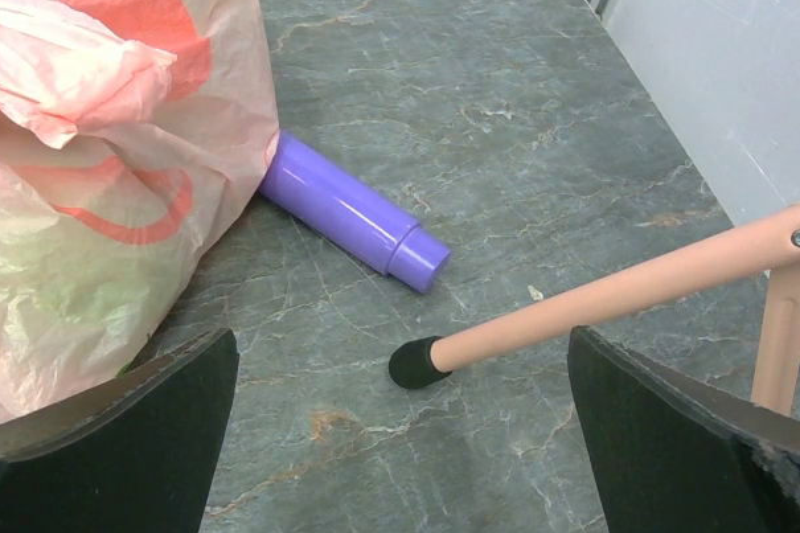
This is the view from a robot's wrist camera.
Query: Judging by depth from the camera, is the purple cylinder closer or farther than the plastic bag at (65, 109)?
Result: Farther.
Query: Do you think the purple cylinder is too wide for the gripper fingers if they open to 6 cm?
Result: No.
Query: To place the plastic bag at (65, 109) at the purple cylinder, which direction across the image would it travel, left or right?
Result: Right.
